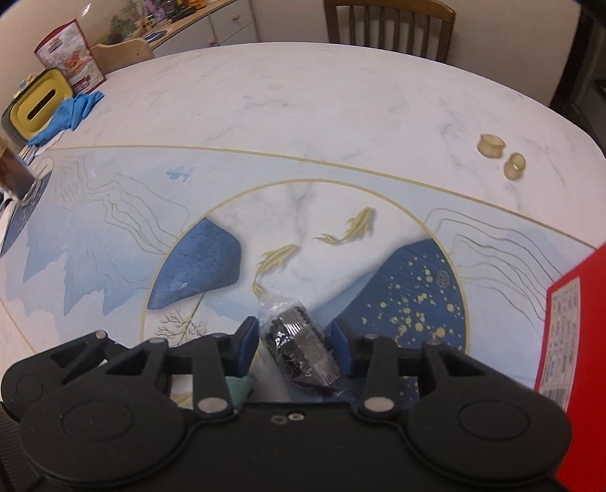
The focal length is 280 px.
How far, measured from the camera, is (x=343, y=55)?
35.6 cm

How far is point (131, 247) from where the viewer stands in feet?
0.778

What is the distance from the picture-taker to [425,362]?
0.256 feet

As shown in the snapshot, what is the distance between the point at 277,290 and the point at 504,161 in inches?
10.73

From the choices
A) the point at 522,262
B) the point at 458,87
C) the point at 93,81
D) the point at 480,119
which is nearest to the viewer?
the point at 522,262

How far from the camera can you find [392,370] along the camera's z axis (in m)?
0.072

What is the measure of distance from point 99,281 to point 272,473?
266mm

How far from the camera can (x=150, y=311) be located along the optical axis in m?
0.205

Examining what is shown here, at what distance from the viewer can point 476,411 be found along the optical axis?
0.048 metres

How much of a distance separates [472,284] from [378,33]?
3.341 feet

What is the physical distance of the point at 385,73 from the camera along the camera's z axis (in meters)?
0.319

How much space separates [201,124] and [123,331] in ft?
0.833

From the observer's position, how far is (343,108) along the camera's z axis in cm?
28.8

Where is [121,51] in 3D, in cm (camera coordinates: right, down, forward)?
(-47.0, -55.2, 48.5)

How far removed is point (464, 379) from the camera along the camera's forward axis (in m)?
0.060

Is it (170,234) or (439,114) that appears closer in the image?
(170,234)

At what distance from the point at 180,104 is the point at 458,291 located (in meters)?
0.416

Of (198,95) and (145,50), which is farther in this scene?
(145,50)

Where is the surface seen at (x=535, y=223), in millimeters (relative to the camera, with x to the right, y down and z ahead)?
(227, -34, 197)

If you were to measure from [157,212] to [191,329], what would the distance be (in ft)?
0.420

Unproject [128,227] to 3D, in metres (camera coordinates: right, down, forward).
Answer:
(-0.173, -0.031, 0.249)

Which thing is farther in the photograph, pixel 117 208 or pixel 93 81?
pixel 93 81

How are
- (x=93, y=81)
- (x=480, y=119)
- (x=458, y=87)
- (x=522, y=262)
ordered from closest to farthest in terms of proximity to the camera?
1. (x=522, y=262)
2. (x=480, y=119)
3. (x=458, y=87)
4. (x=93, y=81)
